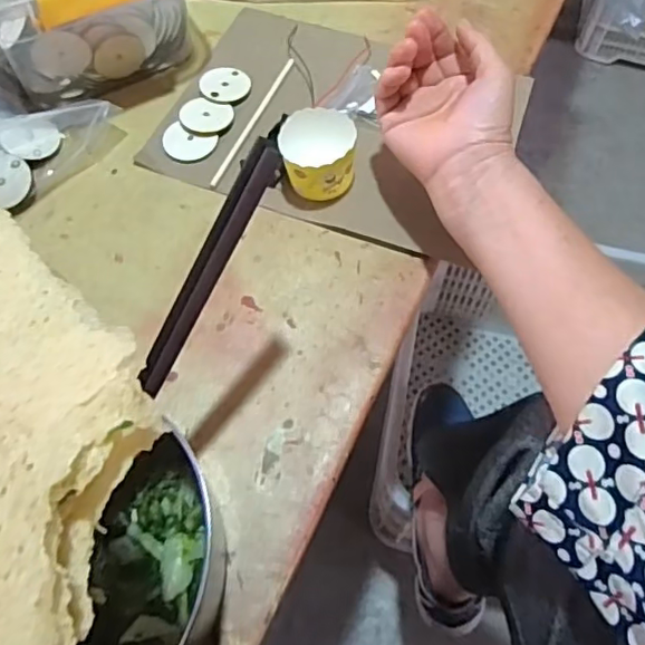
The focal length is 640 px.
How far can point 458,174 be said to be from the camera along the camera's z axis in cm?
38.3

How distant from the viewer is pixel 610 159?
1.40 m

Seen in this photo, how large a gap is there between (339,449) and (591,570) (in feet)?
0.48

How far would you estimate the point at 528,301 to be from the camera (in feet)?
1.16

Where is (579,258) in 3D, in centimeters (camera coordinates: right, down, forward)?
(14.2, -3.8, 35.0)

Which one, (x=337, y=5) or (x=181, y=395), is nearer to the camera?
(x=181, y=395)

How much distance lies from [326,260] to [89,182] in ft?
0.65

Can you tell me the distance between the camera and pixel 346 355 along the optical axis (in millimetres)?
436

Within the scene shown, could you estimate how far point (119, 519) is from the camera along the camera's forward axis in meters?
0.37

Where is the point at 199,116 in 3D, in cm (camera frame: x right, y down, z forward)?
(-10.2, -17.2, 50.8)

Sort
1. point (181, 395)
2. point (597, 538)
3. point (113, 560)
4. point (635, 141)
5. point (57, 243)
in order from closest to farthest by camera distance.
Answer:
point (597, 538), point (113, 560), point (181, 395), point (57, 243), point (635, 141)

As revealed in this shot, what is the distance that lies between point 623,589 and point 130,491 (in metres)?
0.24

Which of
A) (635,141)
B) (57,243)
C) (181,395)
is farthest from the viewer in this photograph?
(635,141)

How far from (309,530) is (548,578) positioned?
0.429ft

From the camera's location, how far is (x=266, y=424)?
420 millimetres

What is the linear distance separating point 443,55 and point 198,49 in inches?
9.60

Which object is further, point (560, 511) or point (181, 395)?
point (181, 395)

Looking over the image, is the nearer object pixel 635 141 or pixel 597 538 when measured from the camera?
pixel 597 538

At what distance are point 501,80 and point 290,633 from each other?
0.85 meters

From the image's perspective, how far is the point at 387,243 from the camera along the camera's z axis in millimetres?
466

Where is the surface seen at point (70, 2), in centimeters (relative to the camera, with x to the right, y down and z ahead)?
(-17.6, -22.3, 41.0)

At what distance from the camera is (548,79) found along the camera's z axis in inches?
57.38

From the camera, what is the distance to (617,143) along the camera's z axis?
4.602 ft
